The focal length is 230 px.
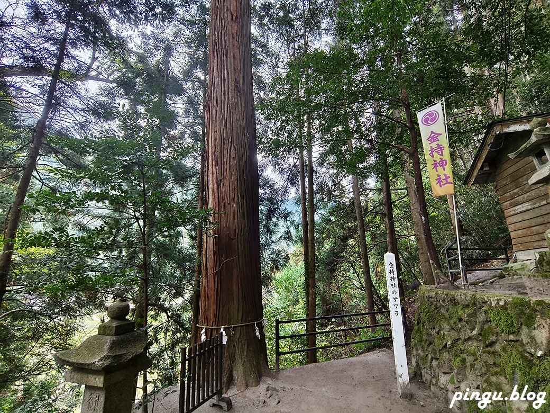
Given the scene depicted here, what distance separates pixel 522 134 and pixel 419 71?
220cm

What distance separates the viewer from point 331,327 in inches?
390

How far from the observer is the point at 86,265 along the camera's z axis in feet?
6.73

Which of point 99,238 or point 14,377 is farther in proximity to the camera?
point 14,377

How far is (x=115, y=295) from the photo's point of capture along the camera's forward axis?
2318mm

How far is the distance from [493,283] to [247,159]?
5737 mm

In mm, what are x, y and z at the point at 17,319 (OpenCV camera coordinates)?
(-4663, 2032, 4199)

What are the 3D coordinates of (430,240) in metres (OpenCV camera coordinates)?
(2.82, 0.62, 4.22)

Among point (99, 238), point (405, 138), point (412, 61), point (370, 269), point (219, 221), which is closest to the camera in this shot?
point (99, 238)

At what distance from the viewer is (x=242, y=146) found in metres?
3.89

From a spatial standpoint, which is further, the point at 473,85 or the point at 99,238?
the point at 473,85

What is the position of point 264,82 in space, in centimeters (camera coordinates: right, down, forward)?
(-39, -440, 827)

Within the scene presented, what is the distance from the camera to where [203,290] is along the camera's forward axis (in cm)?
341

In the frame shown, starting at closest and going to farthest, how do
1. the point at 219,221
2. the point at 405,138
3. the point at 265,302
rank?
the point at 219,221 → the point at 405,138 → the point at 265,302

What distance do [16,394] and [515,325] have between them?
26.6 ft

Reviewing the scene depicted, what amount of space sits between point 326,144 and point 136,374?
5.67 meters

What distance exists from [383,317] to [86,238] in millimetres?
9381

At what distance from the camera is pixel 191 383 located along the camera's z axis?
2578 millimetres

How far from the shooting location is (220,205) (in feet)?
11.8

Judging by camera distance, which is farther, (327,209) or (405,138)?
(327,209)

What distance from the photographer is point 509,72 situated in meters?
5.19

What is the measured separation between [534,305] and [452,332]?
114 centimetres

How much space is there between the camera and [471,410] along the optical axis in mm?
2486
